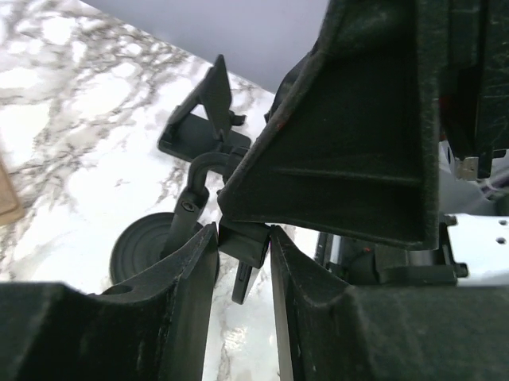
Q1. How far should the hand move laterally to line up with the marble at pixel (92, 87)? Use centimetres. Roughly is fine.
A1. Left 21cm

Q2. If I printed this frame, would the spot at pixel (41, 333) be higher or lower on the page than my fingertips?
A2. Lower

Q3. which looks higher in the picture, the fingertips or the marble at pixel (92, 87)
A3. The marble at pixel (92, 87)

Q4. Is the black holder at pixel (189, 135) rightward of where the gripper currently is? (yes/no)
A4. No

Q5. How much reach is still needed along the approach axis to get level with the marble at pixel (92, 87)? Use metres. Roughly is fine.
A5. 0.28m

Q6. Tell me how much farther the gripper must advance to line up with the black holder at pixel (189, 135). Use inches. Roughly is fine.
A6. 9in

